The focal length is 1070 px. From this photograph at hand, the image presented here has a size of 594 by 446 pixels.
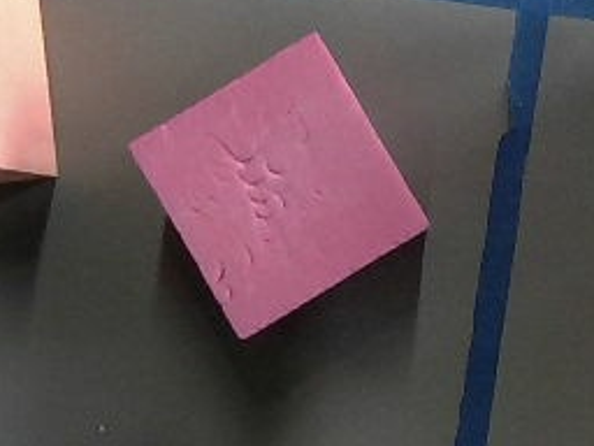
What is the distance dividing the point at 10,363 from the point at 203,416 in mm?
65

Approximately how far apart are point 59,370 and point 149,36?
112 mm

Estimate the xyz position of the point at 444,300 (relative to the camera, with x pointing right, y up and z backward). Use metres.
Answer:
(0.047, -0.025, -0.340)

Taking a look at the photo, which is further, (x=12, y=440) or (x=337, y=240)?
(x=12, y=440)

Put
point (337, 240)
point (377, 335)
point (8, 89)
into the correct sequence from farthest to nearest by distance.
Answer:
1. point (377, 335)
2. point (8, 89)
3. point (337, 240)

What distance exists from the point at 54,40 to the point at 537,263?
0.171 meters

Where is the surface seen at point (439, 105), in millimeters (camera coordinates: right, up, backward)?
(46, 37, -340)

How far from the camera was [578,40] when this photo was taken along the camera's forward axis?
0.335 meters

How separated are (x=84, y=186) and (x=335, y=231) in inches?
4.10

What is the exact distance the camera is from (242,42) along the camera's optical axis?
0.347 meters

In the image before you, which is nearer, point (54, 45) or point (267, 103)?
point (267, 103)

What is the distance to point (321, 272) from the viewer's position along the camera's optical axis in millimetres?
287

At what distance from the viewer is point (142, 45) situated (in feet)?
1.149

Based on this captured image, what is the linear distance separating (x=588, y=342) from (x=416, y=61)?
105 mm

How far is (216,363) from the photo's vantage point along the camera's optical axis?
0.349m

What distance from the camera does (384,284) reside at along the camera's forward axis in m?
0.342

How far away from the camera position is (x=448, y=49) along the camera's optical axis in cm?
33.9

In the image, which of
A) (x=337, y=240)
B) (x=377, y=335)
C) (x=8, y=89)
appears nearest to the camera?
(x=337, y=240)

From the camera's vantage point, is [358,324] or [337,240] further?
[358,324]

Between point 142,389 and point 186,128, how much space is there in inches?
4.02

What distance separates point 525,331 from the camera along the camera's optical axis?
338mm

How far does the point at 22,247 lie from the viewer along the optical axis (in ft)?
1.166

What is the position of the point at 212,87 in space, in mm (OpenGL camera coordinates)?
(-27, 44, -348)
